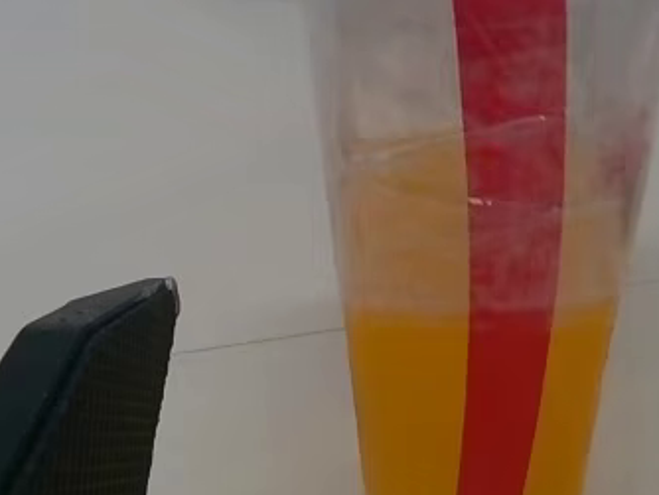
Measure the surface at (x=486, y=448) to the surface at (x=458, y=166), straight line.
About 52 mm, straight-line.

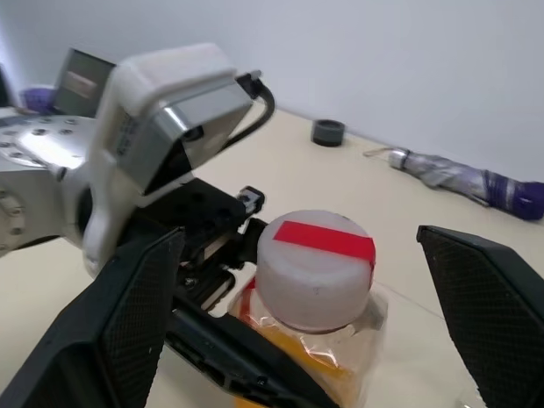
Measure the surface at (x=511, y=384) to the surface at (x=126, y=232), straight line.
About 144 mm, straight-line.

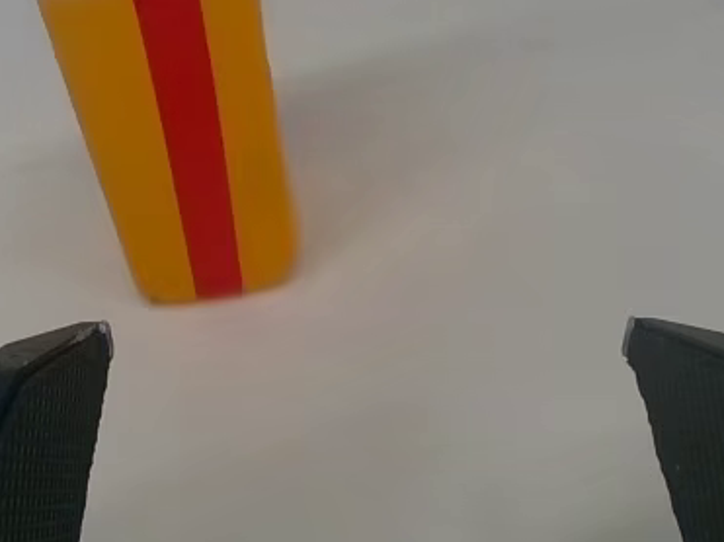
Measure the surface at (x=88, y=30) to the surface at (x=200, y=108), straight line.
About 26 mm, straight-line.

